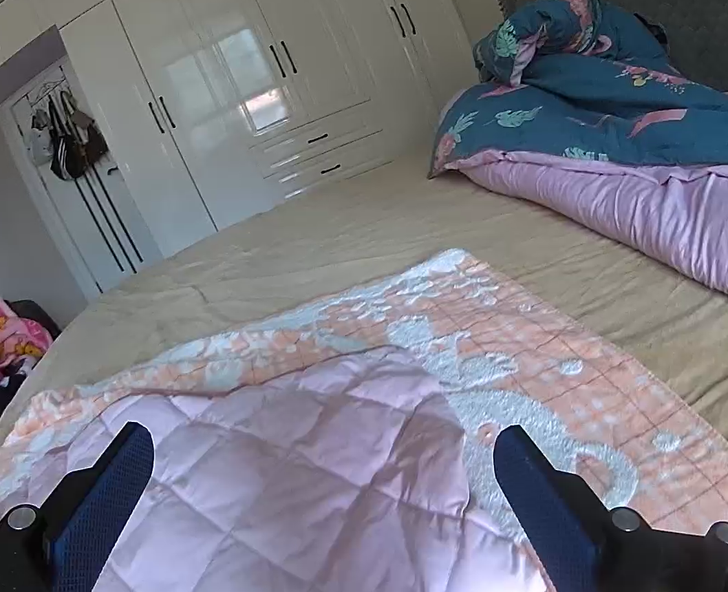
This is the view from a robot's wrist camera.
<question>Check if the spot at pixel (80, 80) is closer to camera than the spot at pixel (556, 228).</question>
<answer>No.</answer>
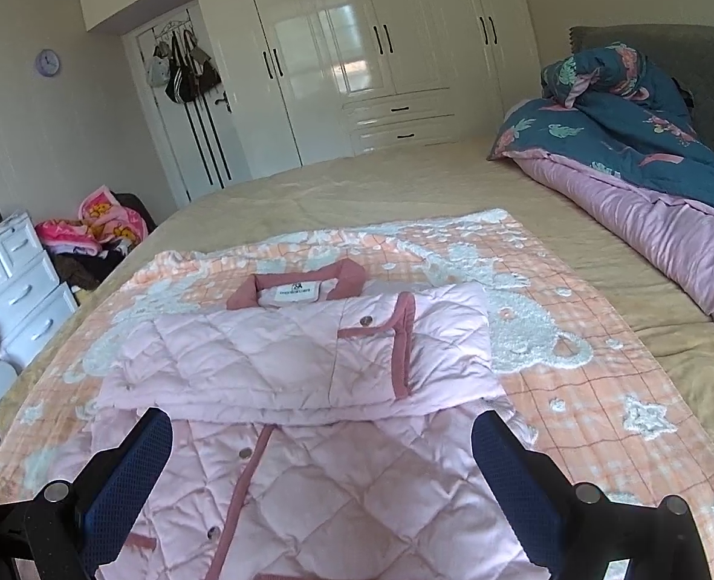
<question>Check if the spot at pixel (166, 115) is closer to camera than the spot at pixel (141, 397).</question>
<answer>No.</answer>
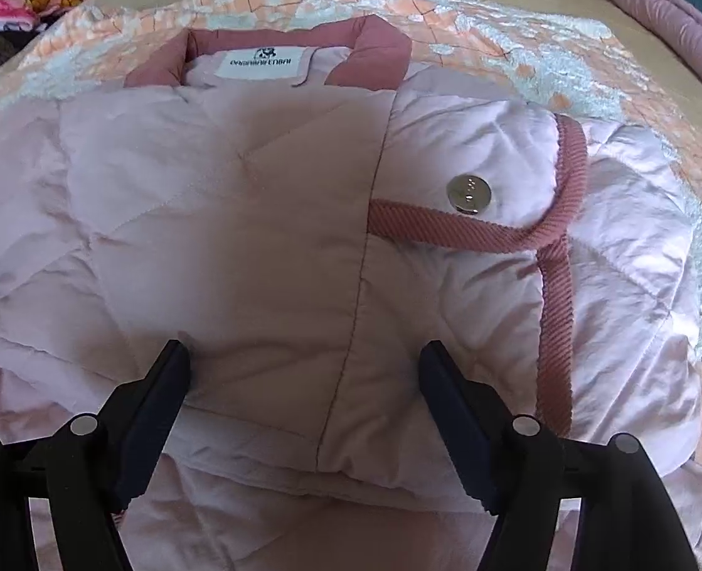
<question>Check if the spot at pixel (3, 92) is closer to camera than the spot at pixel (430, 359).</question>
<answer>No.</answer>
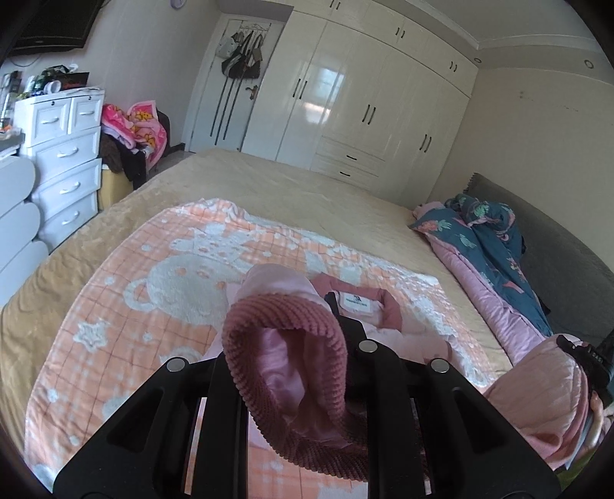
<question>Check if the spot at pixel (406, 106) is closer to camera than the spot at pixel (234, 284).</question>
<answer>No.</answer>
